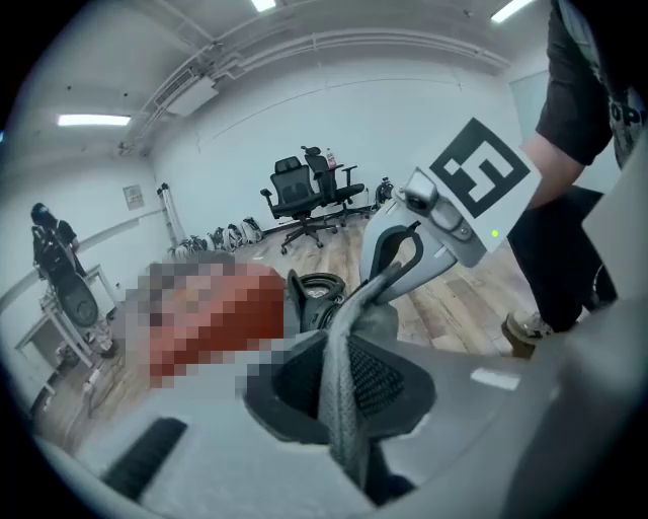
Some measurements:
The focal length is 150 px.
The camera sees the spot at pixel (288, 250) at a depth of 1.62 metres.
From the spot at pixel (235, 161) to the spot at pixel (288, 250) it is 2.13 metres.
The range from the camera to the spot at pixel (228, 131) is 2.01 metres.
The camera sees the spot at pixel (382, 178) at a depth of 2.26 metres.
